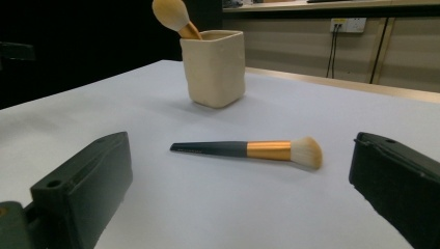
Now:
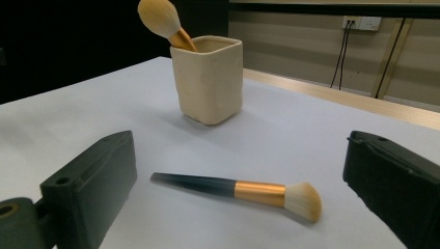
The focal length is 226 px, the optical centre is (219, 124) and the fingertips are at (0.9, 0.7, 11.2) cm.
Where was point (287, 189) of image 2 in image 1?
[292, 142]
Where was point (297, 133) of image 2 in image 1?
[297, 109]
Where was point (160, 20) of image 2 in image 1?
[172, 14]
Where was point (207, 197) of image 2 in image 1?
[220, 159]
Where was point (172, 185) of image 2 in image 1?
[190, 152]
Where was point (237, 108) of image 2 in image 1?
[241, 93]
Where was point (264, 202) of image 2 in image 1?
[272, 157]
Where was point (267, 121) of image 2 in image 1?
[269, 102]
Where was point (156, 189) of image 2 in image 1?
[175, 156]
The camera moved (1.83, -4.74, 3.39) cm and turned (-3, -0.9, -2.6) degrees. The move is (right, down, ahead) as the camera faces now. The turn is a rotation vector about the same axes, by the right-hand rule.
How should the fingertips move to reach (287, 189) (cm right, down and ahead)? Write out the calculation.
In image 1: (292, 142)
Lens distortion: small
With the camera's turn undone = (292, 142) rotated by (3, 0.9, 2.6) degrees = (295, 134)
Parallax in y = 134 - 189 = -55 px
Pixels from centre = 134 - 124 = 10 px
Depth = (focal length * move down - pixels from centre * move ahead) / parallax = (226 * (-4.74) - 10 * 3.39) / (-55) = (-1071.24 - 33.9) / (-55) = -1105.14 / (-55) = 20.1 cm
Right of the camera = (x - centre x) * depth / focal length = (287 - 219) * 20.1 / 226 = 6.0 cm
Down from the camera = (y - centre y) * depth / focal length = (189 - 124) * 20.1 / 226 = 5.8 cm
From the fingertips = (right, down, depth) - fingertips = (6.0, 5.8, 20.1) - (0.9, 0.7, 11.2) = (5.1, 5.1, 8.9) cm
Between the fingers? no
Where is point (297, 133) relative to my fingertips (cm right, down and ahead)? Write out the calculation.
In image 1: (297, 109)
Lens distortion: small
With the camera's turn undone = (297, 109) rotated by (3, 0.9, 2.6) degrees = (302, 101)
Parallax in y = 101 - 133 = -32 px
Pixels from centre = 101 - 124 = -23 px
Depth = (focal length * move down - pixels from centre * move ahead) / parallax = (226 * (-4.74) - (-23) * 3.39) / (-32) = (-1071.24 - (-77.97)) / (-32) = -993.27 / (-32) = 31.0 cm
Right of the camera = (x - centre x) * depth / focal length = (297 - 219) * 31.0 / 226 = 10.7 cm
Down from the camera = (y - centre y) * depth / focal length = (133 - 124) * 31.0 / 226 = 1.2 cm
From the fingertips = (right, down, depth) - fingertips = (10.7, 1.2, 31.0) - (0.9, 0.7, 11.2) = (9.8, 0.5, 19.8) cm
Between the fingers? no
